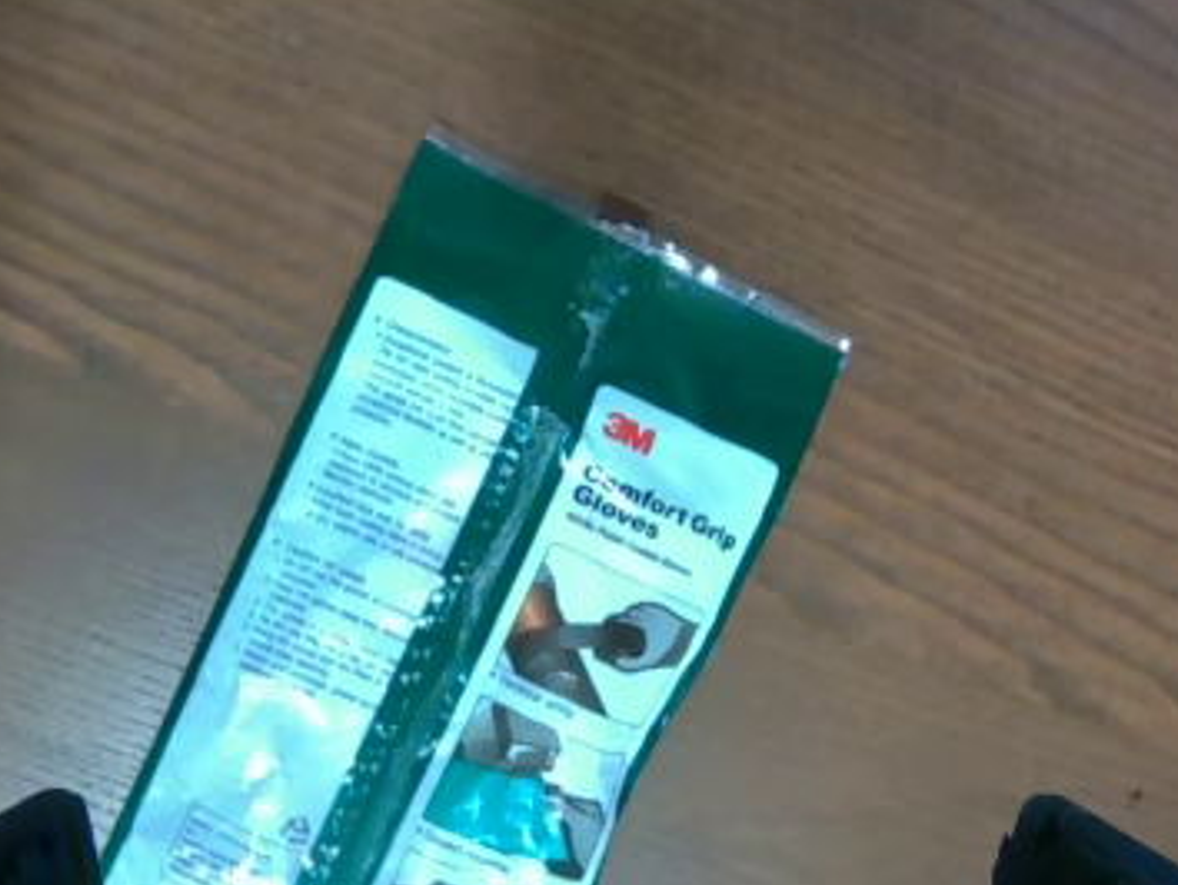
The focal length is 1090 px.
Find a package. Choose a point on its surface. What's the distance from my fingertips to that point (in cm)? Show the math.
Where the fingertips would meet: at (530, 857), depth ≈ 9.5 cm
Package: at (550, 437), depth ≈ 30.6 cm
Ahead = object depth - fingertip depth = 30.6 - 9.5 = 21.1 cm
Right of the fingertips ≈ 0.3 cm
Down from the fingertips ≈ -4.4 cm
Total distance = √(ahead² + right² + down²) = √(21.1² + 0.3² + (-4.4)²) = 21.6 cm
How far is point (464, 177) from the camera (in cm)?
31.1
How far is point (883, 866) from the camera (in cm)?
33.4
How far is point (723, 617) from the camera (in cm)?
32.0
